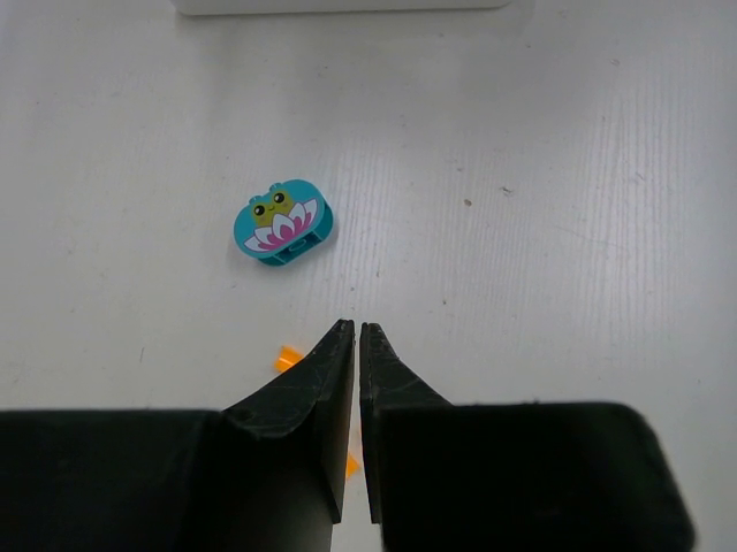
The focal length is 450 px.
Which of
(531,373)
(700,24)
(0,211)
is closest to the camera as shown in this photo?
(531,373)

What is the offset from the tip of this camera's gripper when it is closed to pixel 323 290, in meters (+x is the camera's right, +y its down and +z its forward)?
(-0.028, -0.011, 0.162)

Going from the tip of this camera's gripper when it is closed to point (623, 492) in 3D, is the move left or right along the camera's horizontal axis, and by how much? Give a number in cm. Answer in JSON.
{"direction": "right", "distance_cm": 2.3}

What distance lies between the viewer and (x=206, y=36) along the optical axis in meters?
0.348

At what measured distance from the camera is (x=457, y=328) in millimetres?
299

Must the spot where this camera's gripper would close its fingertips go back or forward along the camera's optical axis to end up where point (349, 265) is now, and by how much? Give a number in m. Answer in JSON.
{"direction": "forward", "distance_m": 0.162}

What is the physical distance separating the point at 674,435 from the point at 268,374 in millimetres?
262

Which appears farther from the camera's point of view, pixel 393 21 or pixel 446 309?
pixel 393 21

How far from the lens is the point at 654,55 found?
311mm

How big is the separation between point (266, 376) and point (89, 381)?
131 mm

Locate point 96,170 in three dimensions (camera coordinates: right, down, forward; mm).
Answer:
(-211, -86, 341)

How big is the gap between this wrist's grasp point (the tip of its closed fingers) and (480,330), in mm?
167

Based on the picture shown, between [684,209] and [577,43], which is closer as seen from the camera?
[684,209]

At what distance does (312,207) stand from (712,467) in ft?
0.965

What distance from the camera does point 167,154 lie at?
337mm

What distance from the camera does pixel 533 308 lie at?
0.295 metres

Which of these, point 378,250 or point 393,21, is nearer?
point 378,250

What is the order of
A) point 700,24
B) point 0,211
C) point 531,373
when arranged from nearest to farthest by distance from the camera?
point 531,373, point 700,24, point 0,211

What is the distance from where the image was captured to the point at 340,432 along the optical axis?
0.407 feet

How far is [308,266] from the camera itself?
315mm

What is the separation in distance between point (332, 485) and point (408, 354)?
7.69 inches

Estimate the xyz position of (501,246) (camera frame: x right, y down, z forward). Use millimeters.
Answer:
(87, -24, 303)

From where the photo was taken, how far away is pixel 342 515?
28.9cm

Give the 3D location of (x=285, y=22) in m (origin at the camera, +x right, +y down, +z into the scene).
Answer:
(-0.067, -0.200, 0.343)

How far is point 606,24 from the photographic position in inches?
12.49

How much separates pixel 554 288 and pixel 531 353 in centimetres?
4.6
